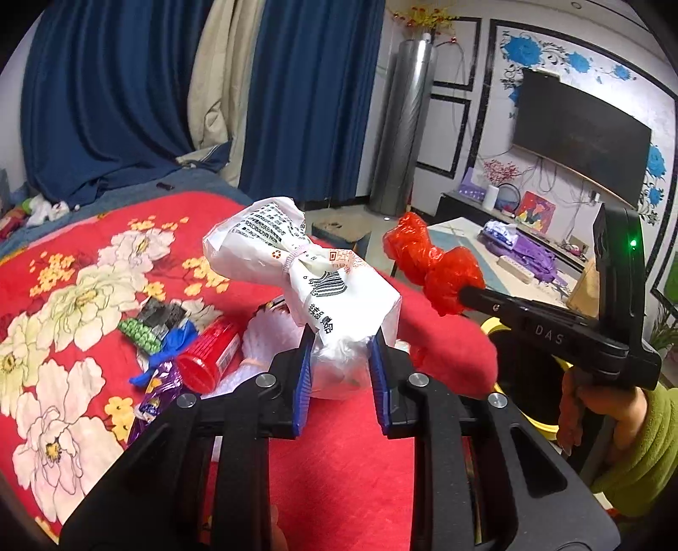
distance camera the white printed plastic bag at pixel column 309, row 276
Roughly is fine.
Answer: 13 cm
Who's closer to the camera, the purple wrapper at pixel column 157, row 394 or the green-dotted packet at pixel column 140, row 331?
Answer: the purple wrapper
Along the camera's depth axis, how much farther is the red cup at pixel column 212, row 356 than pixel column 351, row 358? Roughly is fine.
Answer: 6 cm
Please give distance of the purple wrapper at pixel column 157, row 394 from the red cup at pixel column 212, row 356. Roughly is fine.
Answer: 5 cm
